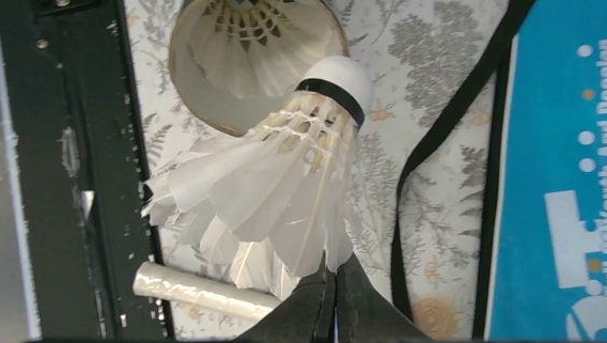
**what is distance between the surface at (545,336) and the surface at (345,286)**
34.0 cm

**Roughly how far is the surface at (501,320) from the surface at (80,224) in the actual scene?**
39.5 cm

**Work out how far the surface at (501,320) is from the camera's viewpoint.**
36.1 cm

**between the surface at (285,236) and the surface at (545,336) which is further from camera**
The surface at (545,336)

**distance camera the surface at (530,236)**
37.8 cm

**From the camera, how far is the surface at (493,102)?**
41.4 cm

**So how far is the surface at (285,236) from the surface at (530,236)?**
32.6 cm

